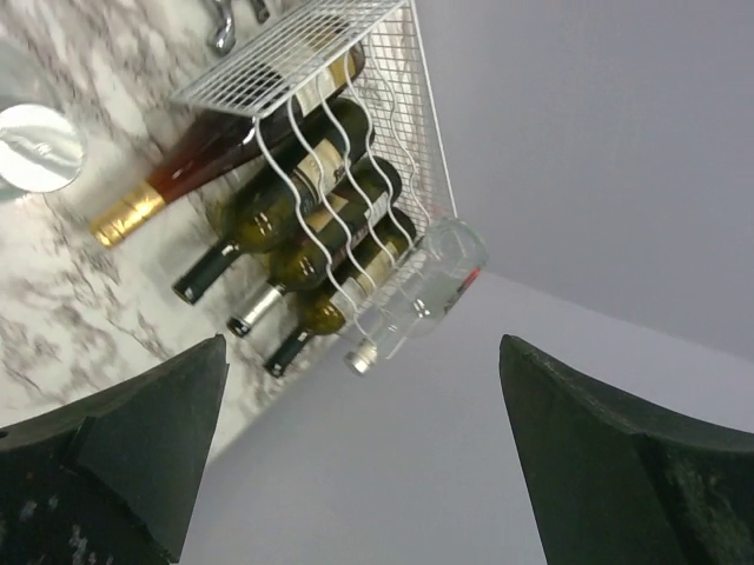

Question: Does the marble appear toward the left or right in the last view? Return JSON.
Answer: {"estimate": "left"}

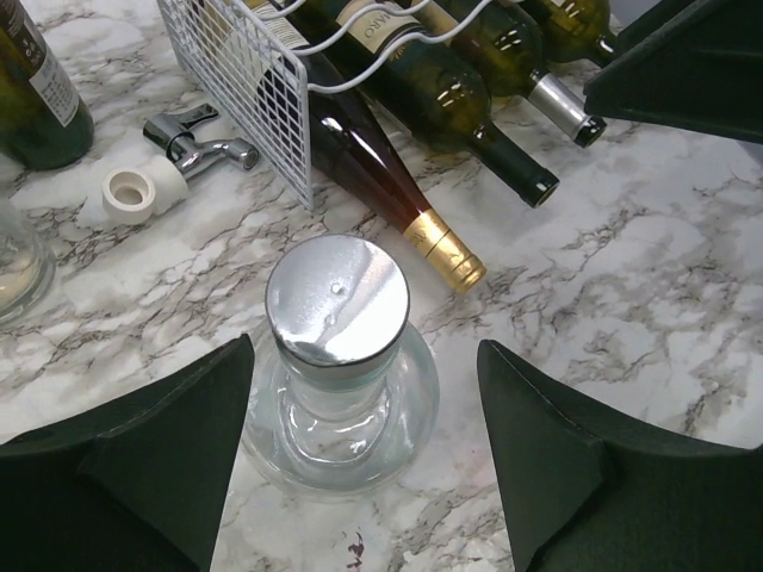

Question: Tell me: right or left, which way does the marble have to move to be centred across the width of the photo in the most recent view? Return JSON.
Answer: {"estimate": "left"}

